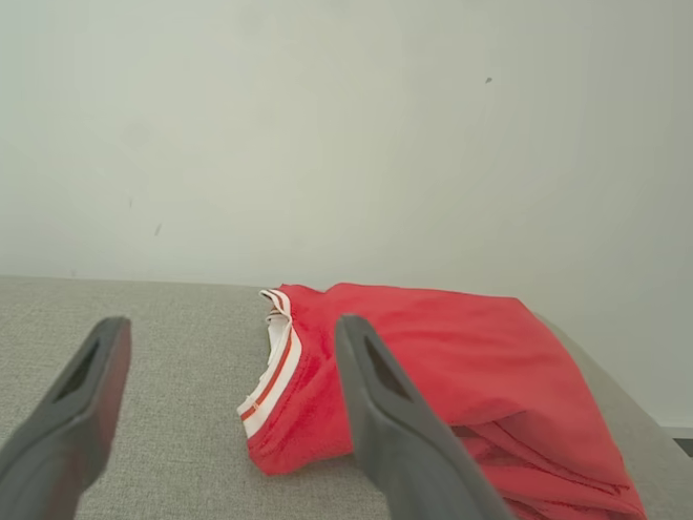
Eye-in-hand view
garment (x, y)	x=482, y=372
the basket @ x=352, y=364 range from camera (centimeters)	No basket in view
pixel x=477, y=232 to pixel x=295, y=242 dist (centimeters)	22.7
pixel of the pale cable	Not found
closest to lens, pixel x=544, y=278 or pixel x=447, y=351	pixel x=447, y=351
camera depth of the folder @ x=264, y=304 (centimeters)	Can't see any folder
